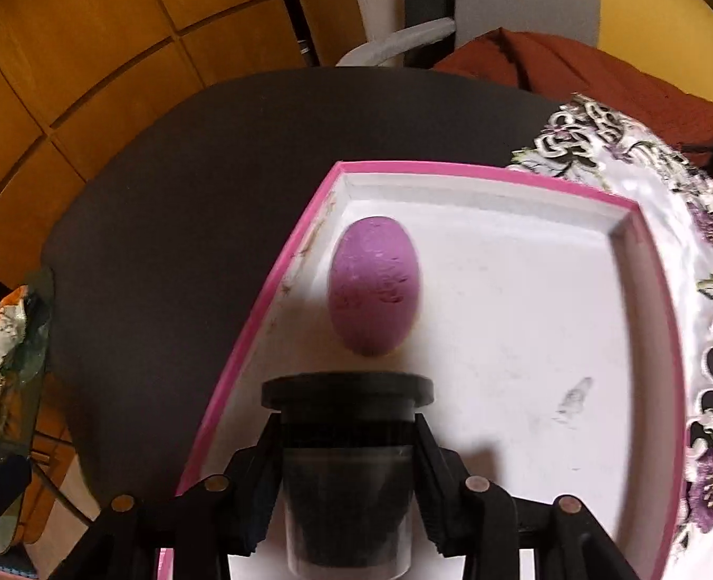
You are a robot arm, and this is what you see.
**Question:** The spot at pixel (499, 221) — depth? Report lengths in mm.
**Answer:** 175 mm

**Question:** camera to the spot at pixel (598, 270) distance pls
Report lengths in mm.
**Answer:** 146 mm

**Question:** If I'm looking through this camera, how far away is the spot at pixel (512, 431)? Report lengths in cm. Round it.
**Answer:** 11 cm

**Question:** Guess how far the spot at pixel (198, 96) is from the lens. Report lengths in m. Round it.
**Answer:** 0.54 m

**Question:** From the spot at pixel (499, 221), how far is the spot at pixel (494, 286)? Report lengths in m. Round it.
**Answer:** 0.05 m

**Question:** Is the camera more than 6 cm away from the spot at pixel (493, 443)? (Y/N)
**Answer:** Y

